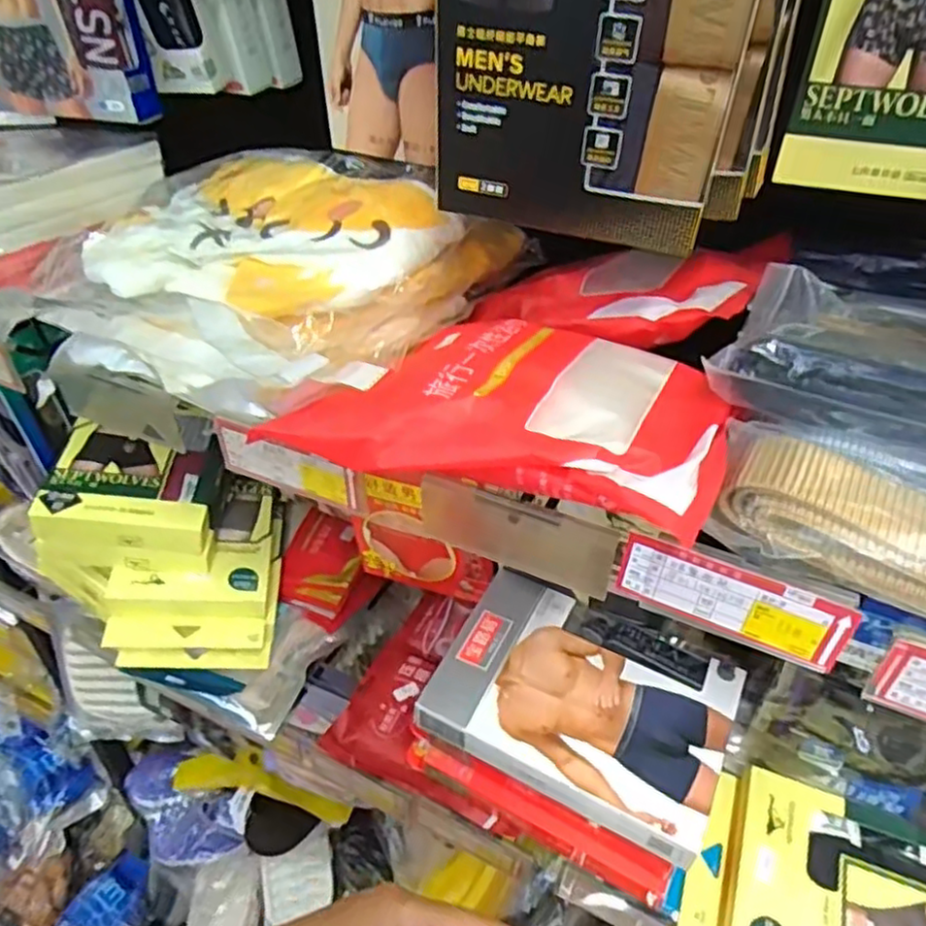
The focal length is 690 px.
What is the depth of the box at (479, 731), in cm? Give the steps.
Edge pixels: (426, 683), (705, 828)
Actual size ≈ 22.5 cm
Size in the image = √((705 − 426)² + (828 − 683)²) = 314 px
Depth = focal length × actual size / size in the image = 690 × 22.5 / 314 = 49.4 cm
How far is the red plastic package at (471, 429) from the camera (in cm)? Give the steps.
Edge pixels: (252, 429), (701, 528)
Actual size ≈ 24.1 cm
Size in the image = √((701 − 252)² + (528 − 429)²) = 460 px
Depth = focal length × actual size / size in the image = 690 × 24.1 / 460 = 36.1 cm
